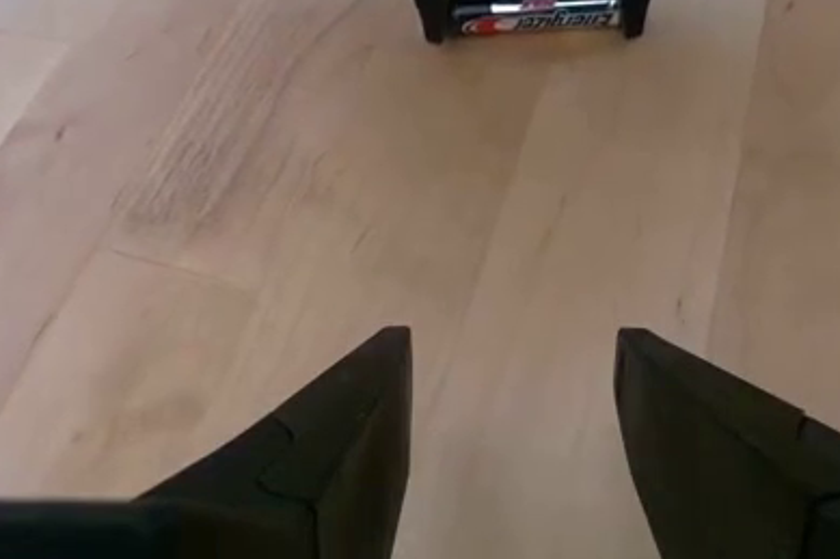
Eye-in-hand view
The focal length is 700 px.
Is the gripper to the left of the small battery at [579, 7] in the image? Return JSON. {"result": true}
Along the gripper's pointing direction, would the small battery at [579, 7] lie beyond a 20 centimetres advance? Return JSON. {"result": false}
